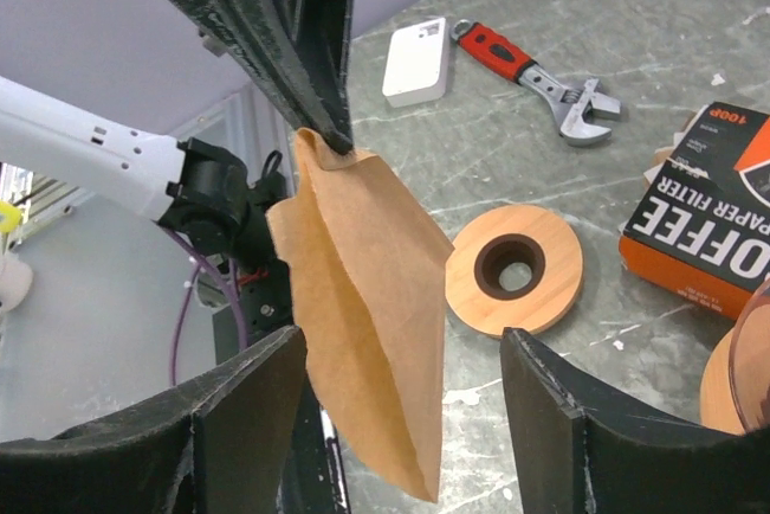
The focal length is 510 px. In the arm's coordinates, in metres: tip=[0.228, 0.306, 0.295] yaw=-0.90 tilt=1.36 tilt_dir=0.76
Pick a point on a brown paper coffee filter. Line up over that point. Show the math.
Brown paper coffee filter: at (362, 244)
Where the gripper would land: (441, 368)
Gap right in the image ~ -0.011 m
Gap up in the image ~ 0.030 m
Image right, in the arm's axes = (cos(yaw), sin(yaw)) = (cos(-0.90), sin(-0.90)) = (0.622, -0.783)
Image up, in the arm's axes = (-sin(yaw), cos(yaw)) = (0.783, 0.622)
Move = gap right * image right + gap up * image up = -0.011 * (0.622, -0.783) + 0.030 * (0.783, 0.622) = (0.017, 0.027) m
Target = tip + move = (0.228, 0.306) + (0.017, 0.027) = (0.245, 0.333) m
Length of the move = sqrt(0.017**2 + 0.027**2) = 0.032 m
Lined up already (within 0.02 m)? 0.032 >= 0.02, so no
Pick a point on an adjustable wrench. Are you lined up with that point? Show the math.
Adjustable wrench: at (577, 104)
Where the gripper would land: (441, 368)
Gap right in the image ~ 0.056 m
Gap up in the image ~ 0.310 m
Image right, in the arm's axes = (cos(yaw), sin(yaw)) = (cos(-0.90), sin(-0.90)) = (0.622, -0.783)
Image up, in the arm's axes = (-sin(yaw), cos(yaw)) = (0.783, 0.622)
Move = gap right * image right + gap up * image up = 0.056 * (0.622, -0.783) + 0.310 * (0.783, 0.622) = (0.278, 0.149) m
Target = tip + move = (0.228, 0.306) + (0.278, 0.149) = (0.506, 0.455) m
Length of the move = sqrt(0.278**2 + 0.149**2) = 0.315 m
Lined up (within 0.02 m)? 0.315 >= 0.02, so no
